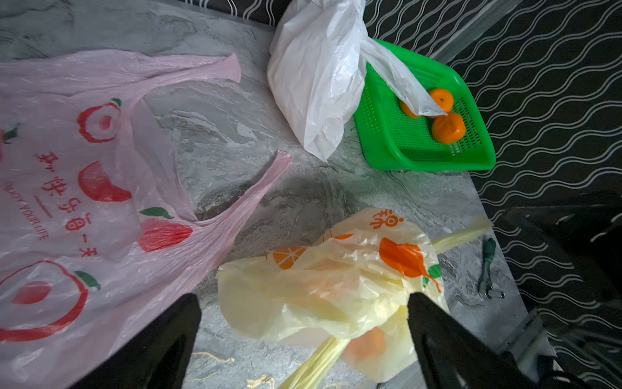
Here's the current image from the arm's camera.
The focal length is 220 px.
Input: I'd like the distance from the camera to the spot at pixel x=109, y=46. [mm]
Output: 306 millimetres
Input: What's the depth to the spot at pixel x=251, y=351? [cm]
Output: 26.9 centimetres
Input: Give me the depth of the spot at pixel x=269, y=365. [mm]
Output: 273 millimetres
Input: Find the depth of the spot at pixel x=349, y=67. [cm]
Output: 27.5 centimetres
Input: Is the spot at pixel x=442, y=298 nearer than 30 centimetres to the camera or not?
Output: yes
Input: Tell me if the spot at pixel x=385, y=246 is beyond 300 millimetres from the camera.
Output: no
